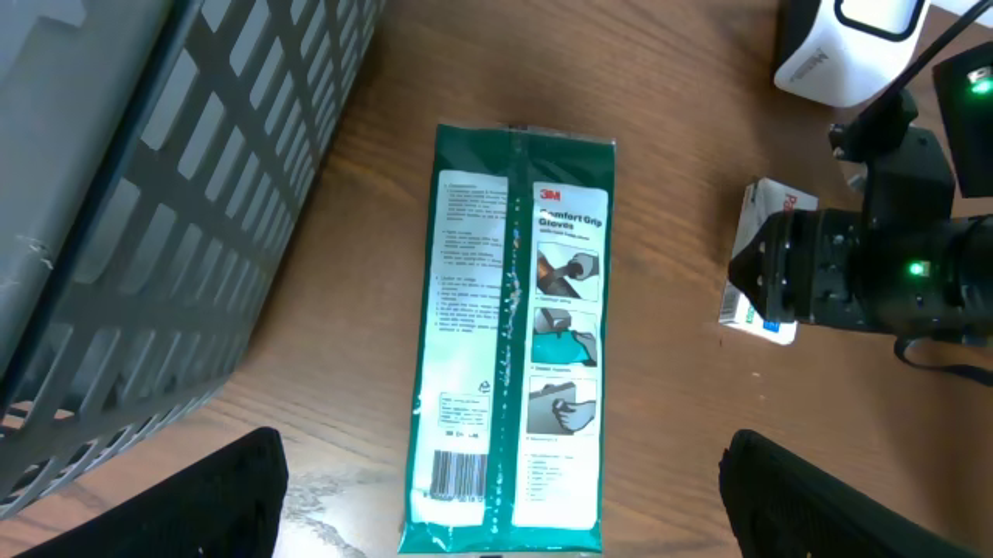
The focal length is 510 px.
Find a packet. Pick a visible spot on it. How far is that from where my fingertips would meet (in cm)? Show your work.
Where the fingertips would meet: pixel (495, 458), depth ≈ 9.5 cm
Packet: pixel (505, 459), depth ≈ 33.5 cm
Ahead = object depth - fingertip depth = 33.5 - 9.5 = 24.0 cm
Right of the fingertips ≈ 0.4 cm
Down from the fingertips ≈ 8.6 cm
Total distance = √(ahead² + right² + down²) = √(24.0² + 0.4² + 8.6²) = 25.5 cm
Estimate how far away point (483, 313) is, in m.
0.349
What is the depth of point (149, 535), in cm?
6.2
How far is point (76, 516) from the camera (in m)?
0.302
